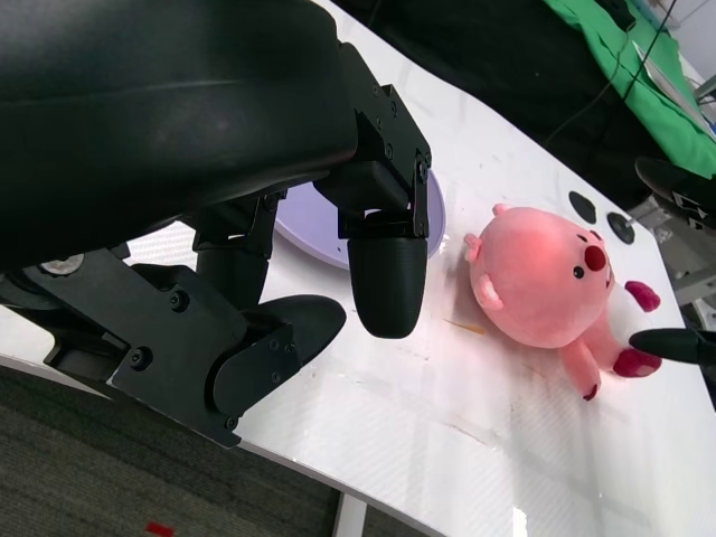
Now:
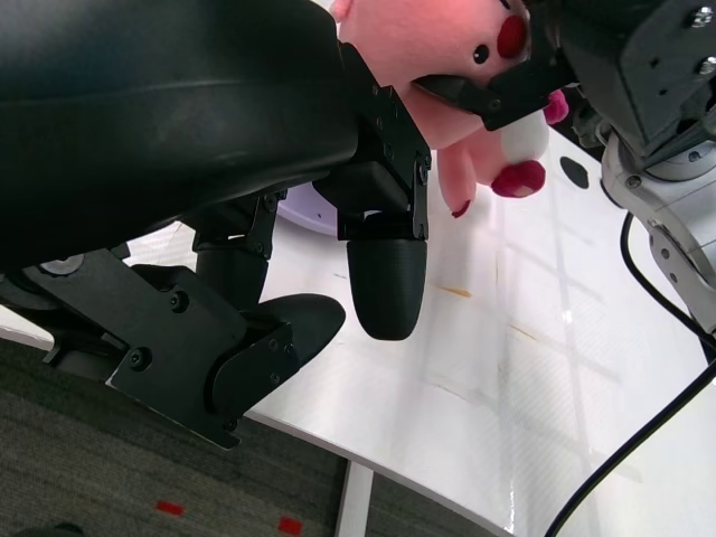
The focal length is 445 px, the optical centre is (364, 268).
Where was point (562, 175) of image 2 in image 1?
[570, 210]
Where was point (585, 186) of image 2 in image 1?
[593, 221]
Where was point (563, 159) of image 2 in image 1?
[571, 194]
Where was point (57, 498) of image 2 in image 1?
[44, 517]
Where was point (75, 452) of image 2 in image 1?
[66, 469]
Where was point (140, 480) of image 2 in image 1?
[131, 500]
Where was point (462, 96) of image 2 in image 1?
moved
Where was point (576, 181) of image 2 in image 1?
[584, 216]
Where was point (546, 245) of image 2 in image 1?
hidden
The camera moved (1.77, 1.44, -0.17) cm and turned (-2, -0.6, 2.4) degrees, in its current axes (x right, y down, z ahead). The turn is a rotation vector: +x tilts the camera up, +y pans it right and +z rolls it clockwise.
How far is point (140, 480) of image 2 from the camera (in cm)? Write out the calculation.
In image 1: (131, 500)
Lens distortion: small
Corrected for the turn = (131, 500) rotated by (2, 0.6, -2.4) degrees = (150, 489)
Parallax in x = 150 − 140 = 10 px
Pixels from centre = 150 − 364 = -214 px
Depth = (focal length × move right − pixels from centre × move ahead) ÷ parallax = (445 × 1.77 − (-214) × (-0.17)) ÷ 10 = (787.65 − 36.38) ÷ 10 = 751.27 ÷ 10 = 75.1 cm
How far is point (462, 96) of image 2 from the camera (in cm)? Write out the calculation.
In image 1: it moved, so can't triangulate
Depth ≈ 21.9 cm
